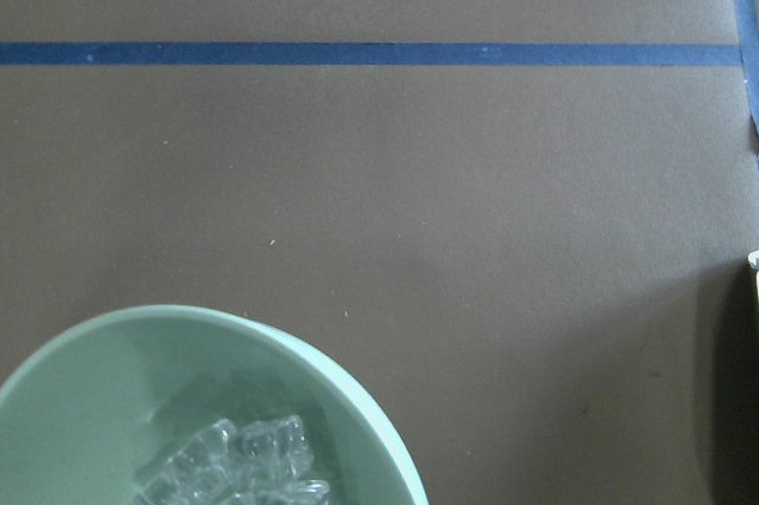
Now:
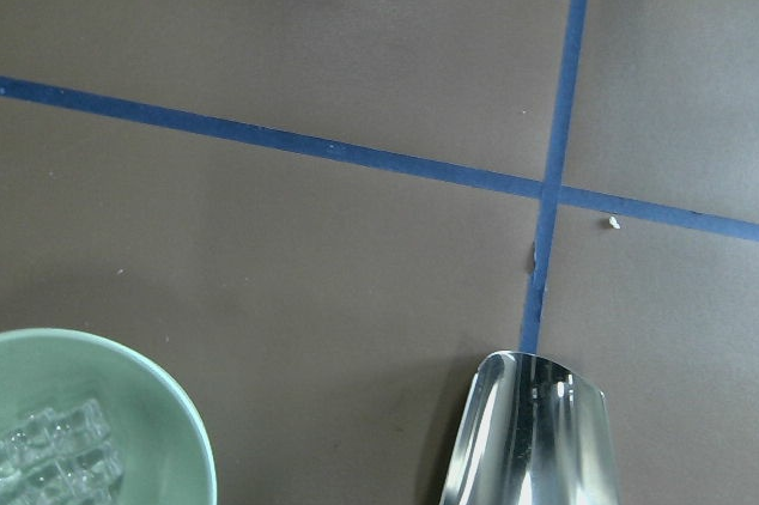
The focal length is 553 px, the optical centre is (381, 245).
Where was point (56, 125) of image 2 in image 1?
[161, 85]
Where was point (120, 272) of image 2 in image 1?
[271, 243]
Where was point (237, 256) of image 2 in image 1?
[406, 198]
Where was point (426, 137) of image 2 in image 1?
[591, 18]
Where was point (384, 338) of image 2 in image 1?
[607, 263]
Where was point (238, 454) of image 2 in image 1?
[466, 443]
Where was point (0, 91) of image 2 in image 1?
[88, 59]
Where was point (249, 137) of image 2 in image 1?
[387, 57]
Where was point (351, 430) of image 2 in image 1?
[597, 386]
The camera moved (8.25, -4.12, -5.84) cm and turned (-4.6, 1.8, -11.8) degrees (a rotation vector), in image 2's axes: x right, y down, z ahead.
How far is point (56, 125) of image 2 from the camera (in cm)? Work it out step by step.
In image 1: (161, 85)
Lens distortion: small
With the camera's turn undone = (161, 85) rotated by (4.6, -1.8, 11.8) degrees = (178, -12)
Shift in y = -12 - 125 = -137 px
Pixels from centre = -12 - 245 = -257 px
Depth = (focal length * move down - pixels from centre * move ahead) / shift = (553 * (-4.12) - (-257) * (-5.84)) / (-137) = (-2278.36 - 1500.88) / (-137) = -3779.24 / (-137) = 27.6 cm
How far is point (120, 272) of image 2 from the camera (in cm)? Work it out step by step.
In image 1: (271, 243)
Lens distortion: small
With the camera's turn undone = (271, 243) rotated by (4.6, -1.8, 11.8) degrees = (260, 174)
Shift in x = 260 - 120 = 140 px
Pixels from centre = 260 - 381 = -121 px
Depth = (focal length * move right - pixels from centre * move ahead) / shift = (553 * 8.25 - (-121) * (-5.84)) / 140 = (4562.25 - 706.64) / 140 = 3855.61 / 140 = 27.5 cm
